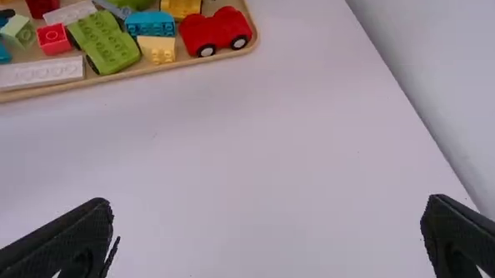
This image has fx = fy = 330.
Operator: Moving the green car away from the photo's centre by pulling: which side is the puller on, right or left?
Options: right | left
Robot: left
Operator: If the gripper's shell got scuffed by the pale yellow brick at (157, 50), which side, left or right in the camera's view, would the scuff most likely be on?
Options: right | left
Robot: left
Operator: If someone pokes the right side of the long white brick at (42, 74) from the camera's perspective, does it slide closer or farther with respect to the pale yellow brick at (157, 50)?
Options: closer | farther
Robot: farther
Operator: Quick one, camera's view: which side of the long white brick at (42, 74) is closer to the gripper, left or right?
Options: left | right
Robot: right
